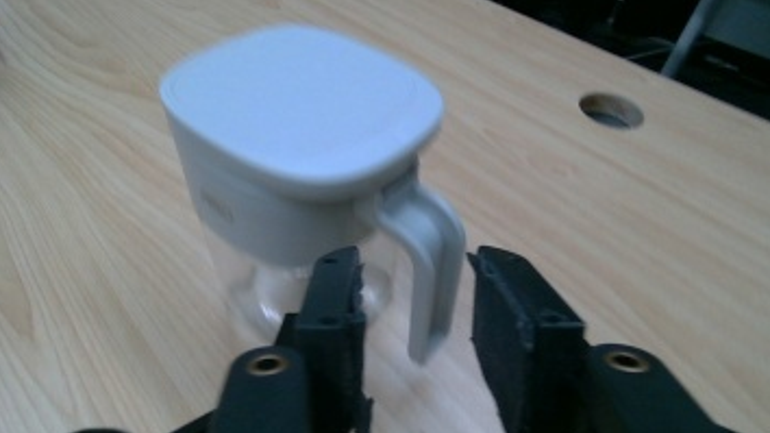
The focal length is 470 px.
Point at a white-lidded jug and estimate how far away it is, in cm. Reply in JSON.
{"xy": [305, 116], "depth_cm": 15.0}
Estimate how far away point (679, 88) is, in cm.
39.5
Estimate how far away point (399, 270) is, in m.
0.26
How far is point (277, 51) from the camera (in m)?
0.17
